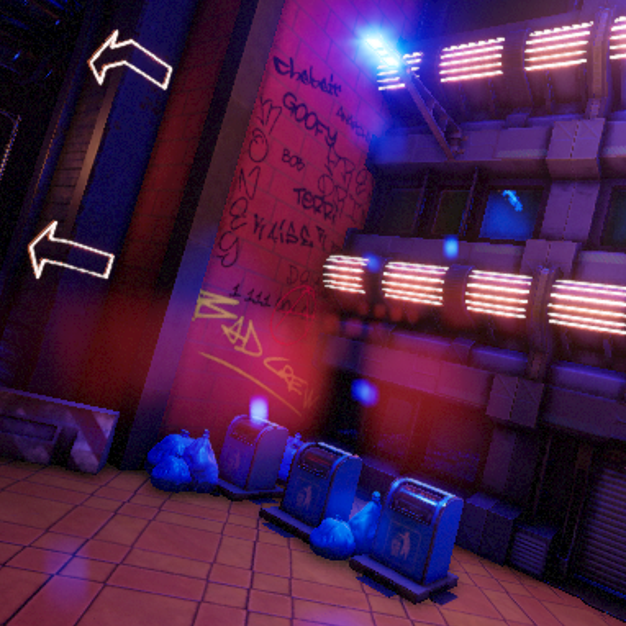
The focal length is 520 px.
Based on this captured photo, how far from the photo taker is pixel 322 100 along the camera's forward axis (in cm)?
1071

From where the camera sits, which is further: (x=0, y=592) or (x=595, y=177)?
(x=595, y=177)

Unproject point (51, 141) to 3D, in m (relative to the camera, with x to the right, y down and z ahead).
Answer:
(-5.24, -3.48, 11.36)

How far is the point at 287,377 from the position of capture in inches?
440

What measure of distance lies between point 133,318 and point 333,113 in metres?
5.73

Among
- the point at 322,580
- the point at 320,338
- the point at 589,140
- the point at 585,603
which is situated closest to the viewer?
the point at 322,580

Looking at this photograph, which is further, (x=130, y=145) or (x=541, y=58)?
(x=130, y=145)

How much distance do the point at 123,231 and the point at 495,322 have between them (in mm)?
7192

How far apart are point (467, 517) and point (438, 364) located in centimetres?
274

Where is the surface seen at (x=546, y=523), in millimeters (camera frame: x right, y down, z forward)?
(3883, 3488, 8277)

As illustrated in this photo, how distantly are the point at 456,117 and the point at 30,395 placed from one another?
9669mm

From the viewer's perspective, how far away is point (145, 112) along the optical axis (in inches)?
409

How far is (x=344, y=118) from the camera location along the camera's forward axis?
1128 cm

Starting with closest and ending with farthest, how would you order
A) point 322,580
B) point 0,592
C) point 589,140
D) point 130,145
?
point 0,592
point 322,580
point 589,140
point 130,145

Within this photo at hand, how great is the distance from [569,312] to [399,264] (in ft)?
11.4

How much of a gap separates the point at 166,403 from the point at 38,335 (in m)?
2.67

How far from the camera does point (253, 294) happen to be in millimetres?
10170

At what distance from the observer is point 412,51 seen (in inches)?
472

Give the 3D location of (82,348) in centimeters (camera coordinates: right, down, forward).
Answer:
(-419, 66, 1023)

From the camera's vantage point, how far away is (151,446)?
8.89 meters

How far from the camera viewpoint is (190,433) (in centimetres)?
962

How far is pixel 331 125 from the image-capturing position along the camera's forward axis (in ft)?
36.2

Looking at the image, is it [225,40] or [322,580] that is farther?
[225,40]
